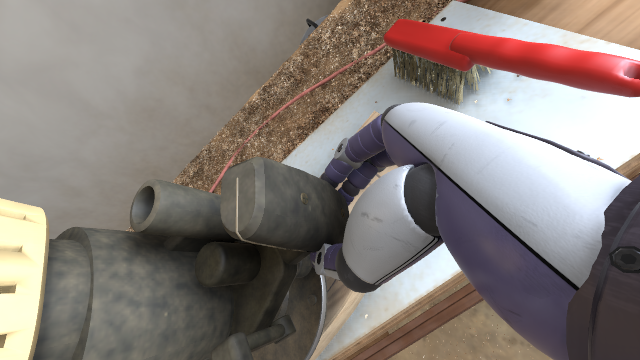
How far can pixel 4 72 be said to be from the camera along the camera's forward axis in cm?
146.1

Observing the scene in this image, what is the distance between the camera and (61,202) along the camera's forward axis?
2.11 metres

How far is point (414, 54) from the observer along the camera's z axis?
0.943 ft

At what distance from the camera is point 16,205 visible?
0.376ft

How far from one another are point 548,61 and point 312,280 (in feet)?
0.86

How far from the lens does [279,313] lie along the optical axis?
240mm

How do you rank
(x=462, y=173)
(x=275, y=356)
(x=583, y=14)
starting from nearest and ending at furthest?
(x=462, y=173) < (x=275, y=356) < (x=583, y=14)

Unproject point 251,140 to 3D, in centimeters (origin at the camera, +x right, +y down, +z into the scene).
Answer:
(-14.9, -8.6, 53.6)

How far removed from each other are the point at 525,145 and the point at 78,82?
7.746 ft

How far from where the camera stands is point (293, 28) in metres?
1.93

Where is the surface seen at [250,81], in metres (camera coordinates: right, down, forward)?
(-0.585, -0.829, 2.071)

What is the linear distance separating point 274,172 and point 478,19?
36.1 cm

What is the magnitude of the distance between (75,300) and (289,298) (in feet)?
0.55

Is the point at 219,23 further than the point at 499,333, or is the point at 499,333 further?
the point at 219,23

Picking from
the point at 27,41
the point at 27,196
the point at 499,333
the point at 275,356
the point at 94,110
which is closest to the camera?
the point at 275,356

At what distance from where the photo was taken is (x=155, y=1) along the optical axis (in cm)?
151.7

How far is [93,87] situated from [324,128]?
81.99 inches

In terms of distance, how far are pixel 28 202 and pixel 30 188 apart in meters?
0.16

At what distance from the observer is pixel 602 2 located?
10.23 inches

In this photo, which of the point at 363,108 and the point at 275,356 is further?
the point at 363,108

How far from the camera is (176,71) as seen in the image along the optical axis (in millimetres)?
1809

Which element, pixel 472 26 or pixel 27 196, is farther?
pixel 27 196

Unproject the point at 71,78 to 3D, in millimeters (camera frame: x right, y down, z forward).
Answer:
(-1616, -660, 1600)
